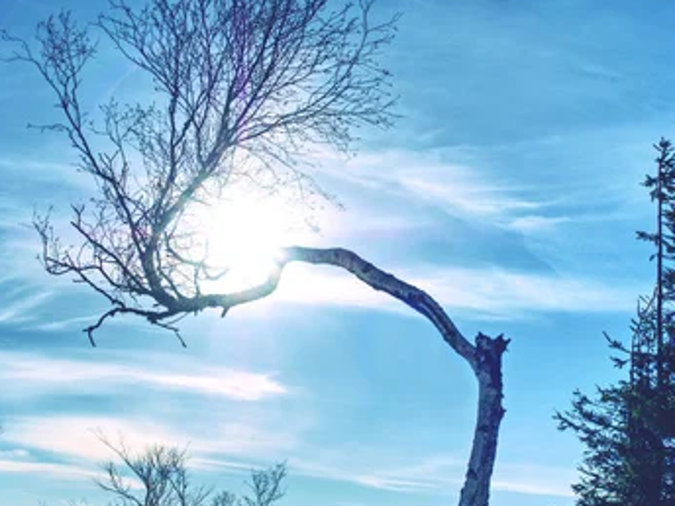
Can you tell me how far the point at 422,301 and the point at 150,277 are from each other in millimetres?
3908

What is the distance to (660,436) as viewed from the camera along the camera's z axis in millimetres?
18045

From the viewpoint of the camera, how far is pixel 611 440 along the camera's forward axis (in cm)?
1894

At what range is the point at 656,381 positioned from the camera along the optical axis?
1913cm

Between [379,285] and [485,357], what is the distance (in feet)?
5.74

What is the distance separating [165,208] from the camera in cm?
1136

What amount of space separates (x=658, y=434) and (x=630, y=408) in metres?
0.84

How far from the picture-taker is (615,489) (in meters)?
18.3

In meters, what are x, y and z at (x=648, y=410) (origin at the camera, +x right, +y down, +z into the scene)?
(7.28, 3.71, 17.98)

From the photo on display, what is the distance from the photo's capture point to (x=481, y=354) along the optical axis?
9.76m

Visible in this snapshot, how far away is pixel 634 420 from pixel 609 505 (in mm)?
2123

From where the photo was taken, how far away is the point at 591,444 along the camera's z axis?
62.9 feet

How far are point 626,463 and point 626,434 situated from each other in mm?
1008

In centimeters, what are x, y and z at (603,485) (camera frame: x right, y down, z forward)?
(645, 566, 1851)

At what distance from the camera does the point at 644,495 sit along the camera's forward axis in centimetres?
1757

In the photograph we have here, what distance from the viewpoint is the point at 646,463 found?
17.7 m

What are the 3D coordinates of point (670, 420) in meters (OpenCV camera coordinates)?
(7.80, 3.95, 18.00)
